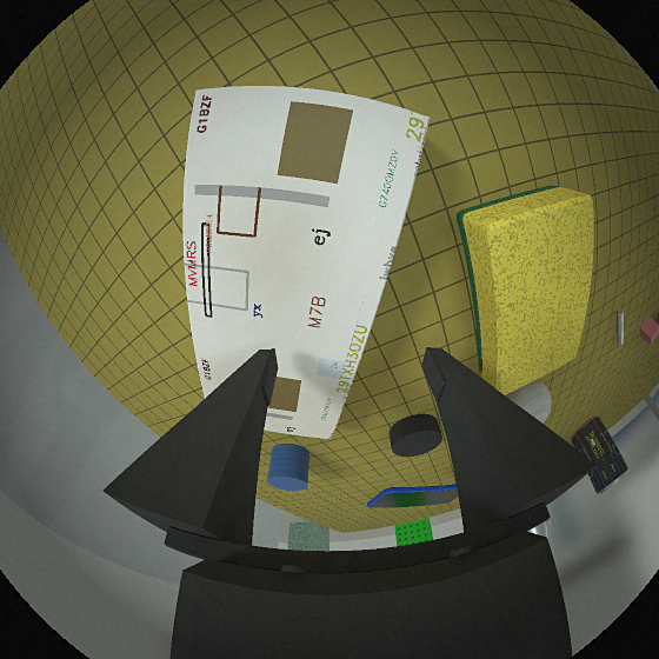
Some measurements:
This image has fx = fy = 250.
What's the z-distance of the phone at (413, 497) from the camera? [meters] 0.291
Need depth of the cap at (414, 435) from the camera. [meters] 0.176
Report the depth value at the spot at (273, 414). [meters] 0.150
How far off is the can at (585, 445) from whoever took this picture? [meters] 0.220
I want to know how far the cylinder at (288, 467) is from the camera. [meters] 0.191
How long would a straight line from the cap at (414, 435) to the can at (585, 445) be? [meters] 0.353
Relative to the camera, is the ball at (533, 399) farther off than the spot at (230, 68)? Return a boolean. true
